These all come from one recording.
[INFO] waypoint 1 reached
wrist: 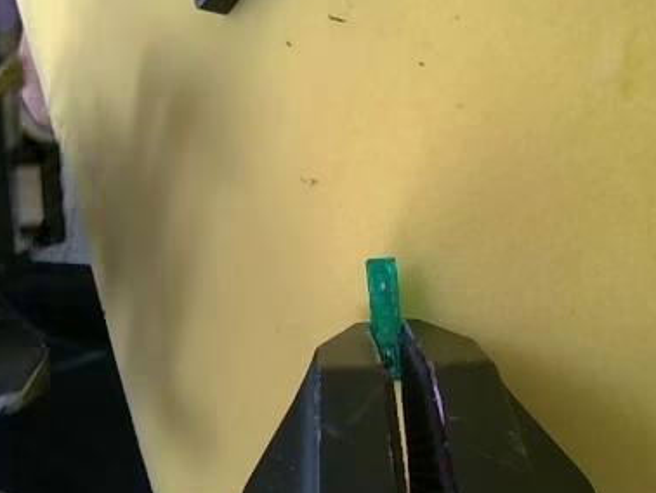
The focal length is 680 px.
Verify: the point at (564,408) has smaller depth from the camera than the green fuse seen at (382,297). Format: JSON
{"estimate": true}
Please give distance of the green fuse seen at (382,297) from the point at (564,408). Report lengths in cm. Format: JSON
{"estimate_cm": 3.3}
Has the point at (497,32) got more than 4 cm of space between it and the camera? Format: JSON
{"estimate": true}
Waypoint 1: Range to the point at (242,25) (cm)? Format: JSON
{"estimate_cm": 15.8}
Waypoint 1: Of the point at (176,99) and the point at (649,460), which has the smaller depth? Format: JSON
{"estimate": "point at (649,460)"}
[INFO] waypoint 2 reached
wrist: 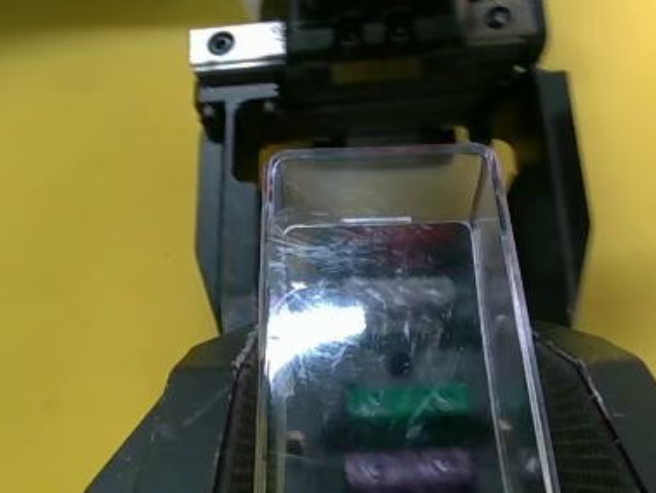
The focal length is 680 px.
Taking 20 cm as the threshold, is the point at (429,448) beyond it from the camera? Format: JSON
{"estimate": false}
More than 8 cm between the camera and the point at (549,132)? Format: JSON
{"estimate": true}
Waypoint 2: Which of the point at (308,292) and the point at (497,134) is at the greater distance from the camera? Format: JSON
{"estimate": "point at (497,134)"}
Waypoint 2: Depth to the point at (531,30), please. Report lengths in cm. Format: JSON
{"estimate_cm": 12.9}
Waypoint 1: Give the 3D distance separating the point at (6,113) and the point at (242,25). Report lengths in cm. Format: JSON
{"estimate_cm": 9.1}
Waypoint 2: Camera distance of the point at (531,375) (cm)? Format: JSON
{"estimate_cm": 8.6}
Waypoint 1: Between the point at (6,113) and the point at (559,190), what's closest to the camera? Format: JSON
{"estimate": "point at (559,190)"}
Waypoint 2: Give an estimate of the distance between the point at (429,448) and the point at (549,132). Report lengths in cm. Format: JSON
{"estimate_cm": 7.2}
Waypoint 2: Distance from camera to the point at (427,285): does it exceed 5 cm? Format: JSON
{"estimate": true}
